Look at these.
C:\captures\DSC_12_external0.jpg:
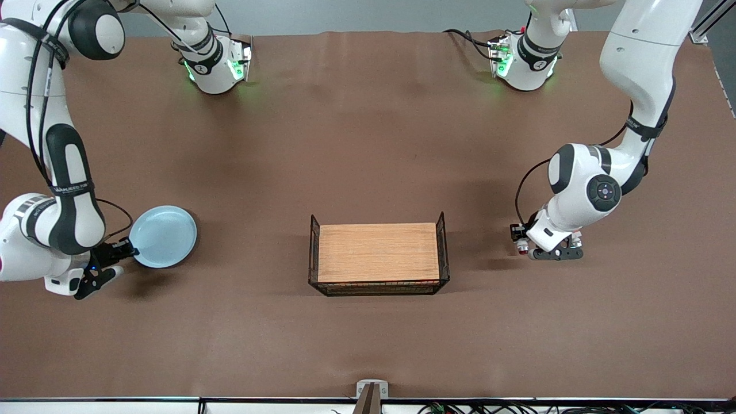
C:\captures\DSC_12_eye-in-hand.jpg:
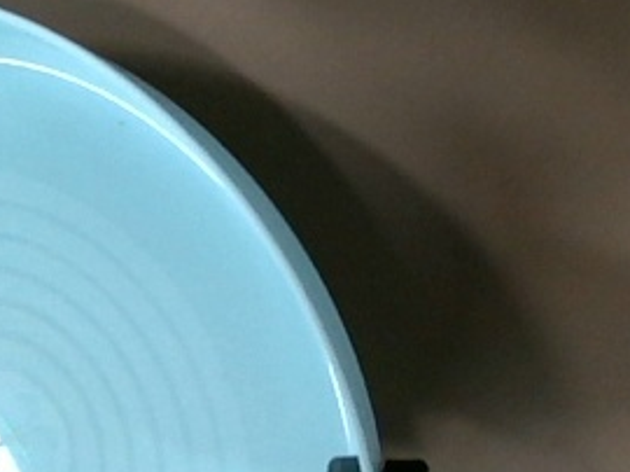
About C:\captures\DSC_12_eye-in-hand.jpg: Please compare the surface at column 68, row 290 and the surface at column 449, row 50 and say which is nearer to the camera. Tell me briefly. Closer: the surface at column 449, row 50
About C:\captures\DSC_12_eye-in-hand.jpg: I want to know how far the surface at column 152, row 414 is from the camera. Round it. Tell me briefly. Maybe 8 inches.
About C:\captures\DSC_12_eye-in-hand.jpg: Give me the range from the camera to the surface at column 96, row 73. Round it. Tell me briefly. 6 inches.
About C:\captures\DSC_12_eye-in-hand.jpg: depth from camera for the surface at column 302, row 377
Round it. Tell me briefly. 7 inches or so.
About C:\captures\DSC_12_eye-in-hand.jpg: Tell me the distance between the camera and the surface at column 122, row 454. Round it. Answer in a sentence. It's roughly 8 inches from the lens.
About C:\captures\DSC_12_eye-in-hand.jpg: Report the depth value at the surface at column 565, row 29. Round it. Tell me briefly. Roughly 6 inches.
